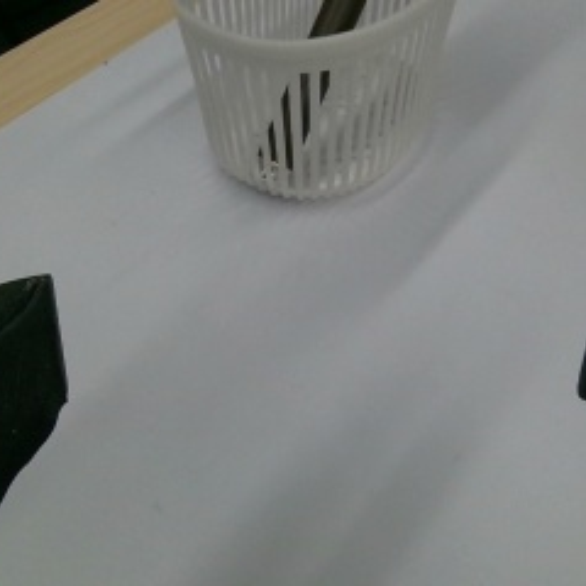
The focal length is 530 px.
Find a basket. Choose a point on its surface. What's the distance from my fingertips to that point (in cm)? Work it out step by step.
Where the fingertips would meet: at (333, 323), depth ≈ 11.2 cm
Basket: at (313, 103), depth ≈ 19.9 cm
Forward = object depth - fingertip depth = 19.9 - 11.2 = 8.7 cm
Right of the fingertips ≈ 0.1 cm
Down from the fingertips ≈ -7.8 cm
Straight-line distance = sqrt(forward^2 + right^2 + down^2) = sqrt(8.7^2 + 0.1^2 + (-7.8)^2) = 11.7 cm
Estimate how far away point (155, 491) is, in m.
0.191
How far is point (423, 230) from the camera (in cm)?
25.2
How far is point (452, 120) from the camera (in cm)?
29.4
